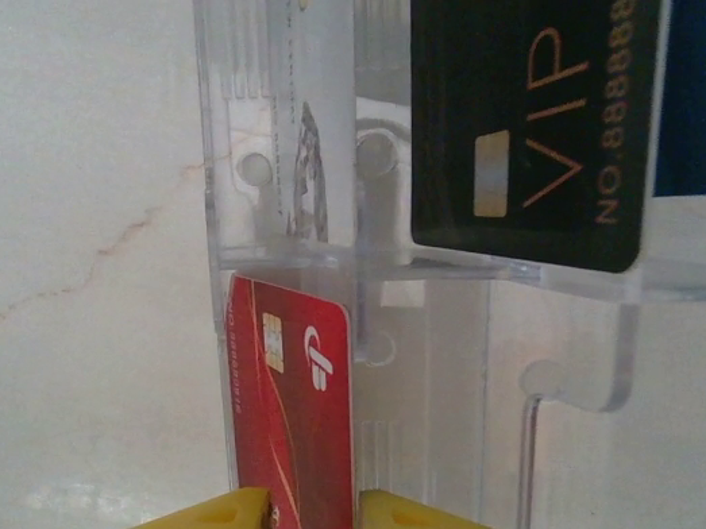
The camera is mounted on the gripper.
Would a person carrying the red card @ <290, 392> over to the black card @ <527, 122> have to move it toward the right or the left side of the photo?
right
For the blue card @ <702, 95> to end up at the red card @ <290, 392>, does it shift right or left?
left
With the camera as the reference point, is the red card @ <290, 392> closer or farther than the blue card @ <702, 95>?
farther
With respect to the camera, is the red card @ <290, 392> moved farther or closer when it's brought to the black card @ <527, 122>?
closer
Picture-wise, does getting the red card @ <290, 392> to the blue card @ <702, 95> require moving it down or up?
up
